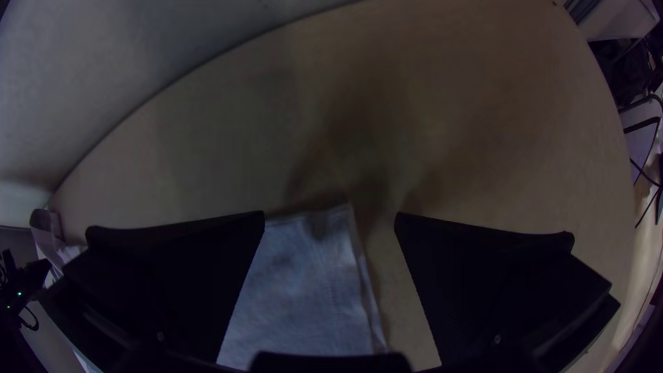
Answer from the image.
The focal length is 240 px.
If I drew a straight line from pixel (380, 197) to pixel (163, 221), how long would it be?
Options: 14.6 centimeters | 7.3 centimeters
14.6 centimeters
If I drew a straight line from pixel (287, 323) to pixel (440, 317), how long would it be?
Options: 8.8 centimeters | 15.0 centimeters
8.8 centimeters
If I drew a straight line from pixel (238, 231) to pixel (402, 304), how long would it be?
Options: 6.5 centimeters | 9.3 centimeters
9.3 centimeters
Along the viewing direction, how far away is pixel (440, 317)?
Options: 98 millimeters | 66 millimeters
66 millimeters
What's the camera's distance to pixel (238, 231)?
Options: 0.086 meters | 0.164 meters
0.086 meters
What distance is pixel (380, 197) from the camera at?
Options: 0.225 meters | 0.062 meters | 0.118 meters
0.118 meters
